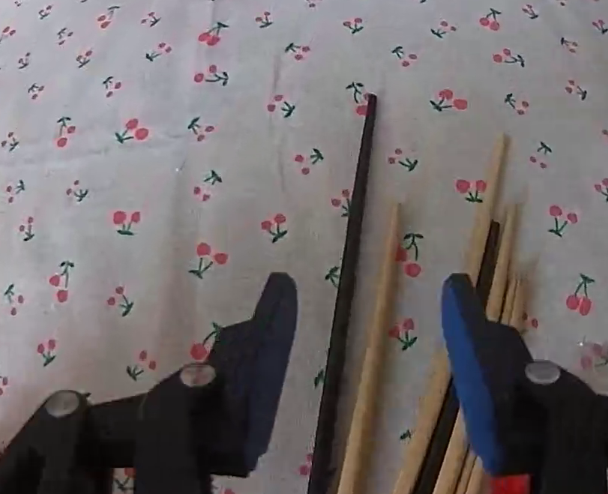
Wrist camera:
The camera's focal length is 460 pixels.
Between point x=543, y=339 and point x=543, y=409, which is further from where the shot was taken?
A: point x=543, y=339
B: point x=543, y=409
A: point x=543, y=339
What's the camera's distance to point x=572, y=312?
A: 0.164 metres
B: 0.423 metres
C: 0.102 metres
D: 0.264 metres
A: 0.164 metres
dist point x=572, y=312 to point x=64, y=238?
A: 0.473 metres
B: 0.103 metres
C: 0.220 metres
C: 0.220 metres
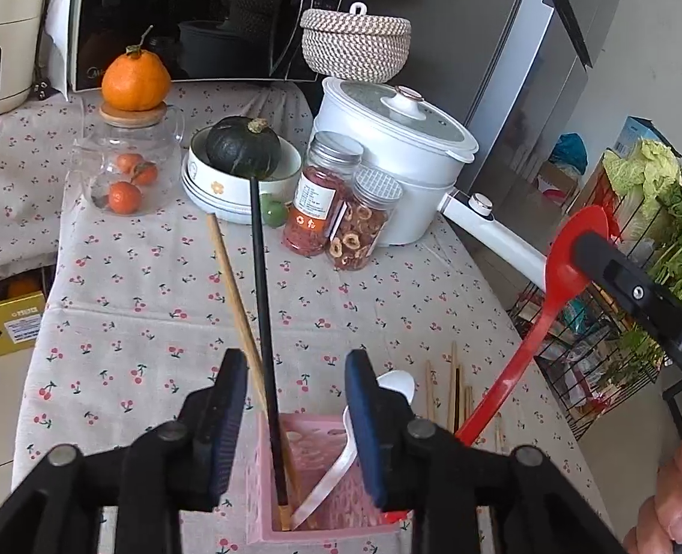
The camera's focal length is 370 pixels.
Between point x=516, y=9 and point x=60, y=125, which is further from where the shot was taken?
A: point x=516, y=9
B: point x=60, y=125
A: point x=516, y=9
What's the camera's distance to point x=187, y=377?
A: 0.291 metres
B: 1.104 metres
C: 0.567 metres
D: 2.151 metres
A: 0.291 metres
dist point x=514, y=81 to point x=187, y=377?
A: 1.252 metres
B: 0.689 metres
B: 0.689 metres
